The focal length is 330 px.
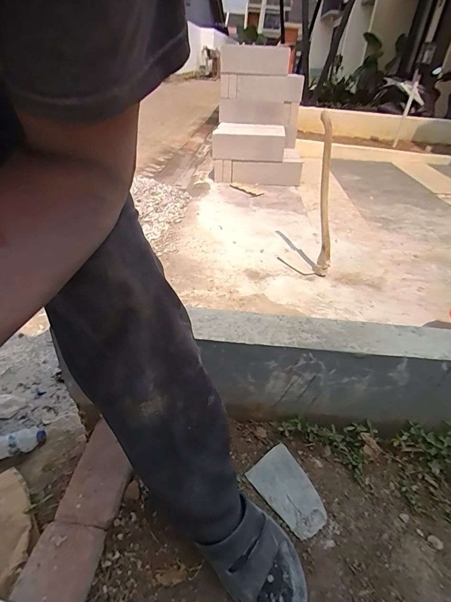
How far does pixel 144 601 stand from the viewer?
50.4cm

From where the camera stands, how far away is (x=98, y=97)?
0.675ft

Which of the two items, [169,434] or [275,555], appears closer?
[169,434]

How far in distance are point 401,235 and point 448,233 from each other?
59.5 centimetres

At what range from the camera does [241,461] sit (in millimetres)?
667

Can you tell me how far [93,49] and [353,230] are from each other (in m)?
2.125

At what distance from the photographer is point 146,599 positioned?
505mm

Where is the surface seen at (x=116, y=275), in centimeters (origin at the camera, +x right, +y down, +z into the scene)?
(-9.7, -2.3, 29.5)

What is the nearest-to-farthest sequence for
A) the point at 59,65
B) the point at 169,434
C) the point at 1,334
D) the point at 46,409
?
the point at 59,65 → the point at 1,334 → the point at 169,434 → the point at 46,409

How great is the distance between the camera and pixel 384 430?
0.724 m

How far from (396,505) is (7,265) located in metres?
0.750

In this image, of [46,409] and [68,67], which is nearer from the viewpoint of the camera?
[68,67]

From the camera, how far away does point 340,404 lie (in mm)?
679

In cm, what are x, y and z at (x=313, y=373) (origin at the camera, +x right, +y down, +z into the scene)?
(16.8, 13.9, 63.2)

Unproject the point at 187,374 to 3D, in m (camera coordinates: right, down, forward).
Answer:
(-0.044, 0.084, 0.381)

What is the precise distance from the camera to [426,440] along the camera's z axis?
67.0cm

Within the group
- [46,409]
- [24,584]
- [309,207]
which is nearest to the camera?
[24,584]

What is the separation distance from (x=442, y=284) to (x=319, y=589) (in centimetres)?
149.6

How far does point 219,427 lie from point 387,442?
455 millimetres

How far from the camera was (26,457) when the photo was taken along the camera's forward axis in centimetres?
87.8

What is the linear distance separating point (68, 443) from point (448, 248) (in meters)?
2.003

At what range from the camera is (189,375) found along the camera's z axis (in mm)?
383

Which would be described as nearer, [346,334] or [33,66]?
[33,66]
